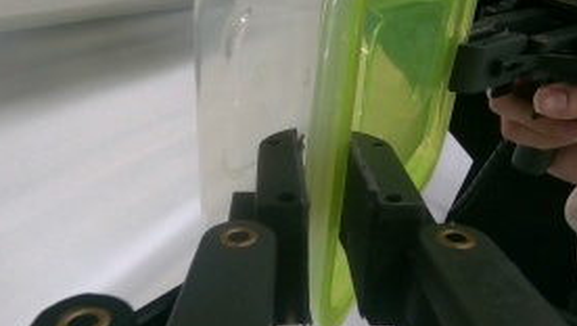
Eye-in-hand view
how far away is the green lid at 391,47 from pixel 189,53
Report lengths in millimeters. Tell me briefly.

The distance of pixel 189,53 from the green lid at 391,47 is about 201 mm.

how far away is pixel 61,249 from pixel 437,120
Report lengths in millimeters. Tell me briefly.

The distance of pixel 437,120 from pixel 61,249 is about 190 mm.

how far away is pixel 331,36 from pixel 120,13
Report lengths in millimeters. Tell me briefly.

The distance of pixel 120,13 from pixel 331,36 is about 263 mm.

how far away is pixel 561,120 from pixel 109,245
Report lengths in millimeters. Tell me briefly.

The distance of pixel 109,245 from pixel 561,120 is about 265 mm.

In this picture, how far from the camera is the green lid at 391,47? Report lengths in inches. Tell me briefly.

The green lid at 391,47 lies at roughly 7 in from the camera.

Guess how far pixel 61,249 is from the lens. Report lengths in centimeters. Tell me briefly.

In camera coordinates, pixel 61,249 has a depth of 21 cm.

